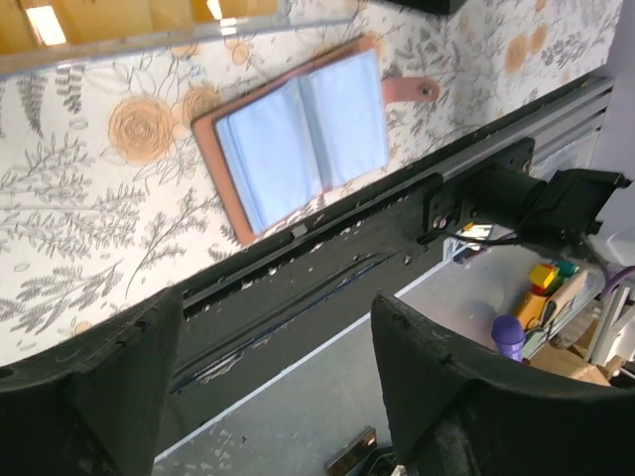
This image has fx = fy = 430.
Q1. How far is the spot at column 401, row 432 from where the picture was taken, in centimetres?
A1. 11.2

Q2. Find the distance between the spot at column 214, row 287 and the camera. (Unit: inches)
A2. 13.3

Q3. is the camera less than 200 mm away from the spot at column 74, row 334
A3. no

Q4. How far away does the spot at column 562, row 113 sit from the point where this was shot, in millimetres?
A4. 595

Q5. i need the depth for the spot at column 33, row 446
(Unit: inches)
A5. 2.2

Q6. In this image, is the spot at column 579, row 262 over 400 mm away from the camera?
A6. yes

